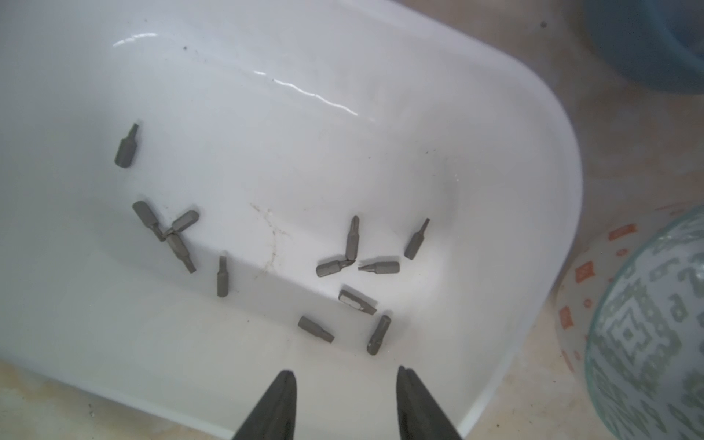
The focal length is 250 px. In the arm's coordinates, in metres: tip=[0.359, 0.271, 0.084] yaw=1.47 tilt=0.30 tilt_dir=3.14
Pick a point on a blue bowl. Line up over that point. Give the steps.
Blue bowl: at (636, 39)
Spot straight below the gripper: (359, 298)
Offset right in the image ≈ 0.110 m
Offset up in the image ≈ 0.122 m
Image right, in the arm's axes = (cos(yaw), sin(yaw)) = (cos(1.47), sin(1.47)) = (0.101, 0.995)
Image up, in the arm's axes = (-sin(yaw), cos(yaw)) = (-0.995, 0.101)
Move = offset right × image right + offset up × image up = 0.110 × (0.101, 0.995) + 0.122 × (-0.995, 0.101) = (-0.110, 0.122) m
New position = tip + move = (0.359, 0.271) + (-0.110, 0.122) = (0.249, 0.393) m
Length of the move = √((-0.110)² + 0.122²) = 0.164 m
Lined up before the move (within 0.02 m)? 0.164 ≥ 0.02, so no
